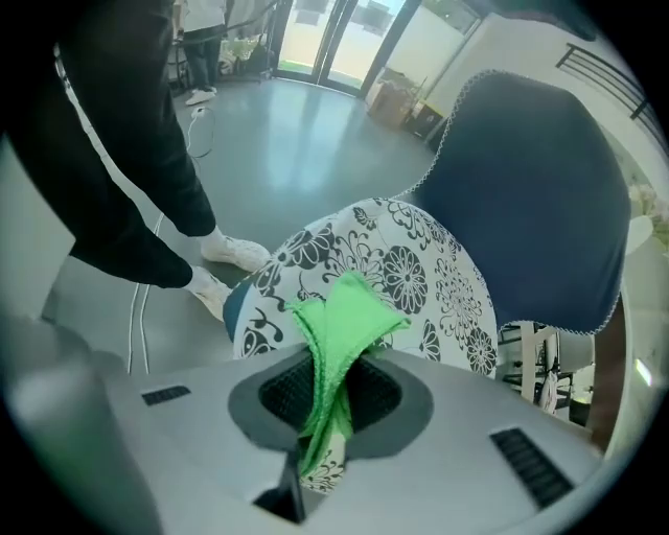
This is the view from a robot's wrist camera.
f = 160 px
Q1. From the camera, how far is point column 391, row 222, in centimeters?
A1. approximately 20.0 centimeters

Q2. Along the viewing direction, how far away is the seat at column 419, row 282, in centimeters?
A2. approximately 19.0 centimeters

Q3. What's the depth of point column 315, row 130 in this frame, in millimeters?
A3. approximately 1041 millimeters

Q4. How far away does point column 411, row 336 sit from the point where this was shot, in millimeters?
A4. approximately 164 millimeters

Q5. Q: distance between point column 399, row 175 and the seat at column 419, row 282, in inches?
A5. approximately 51.9 inches

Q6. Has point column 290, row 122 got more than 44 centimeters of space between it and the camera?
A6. yes

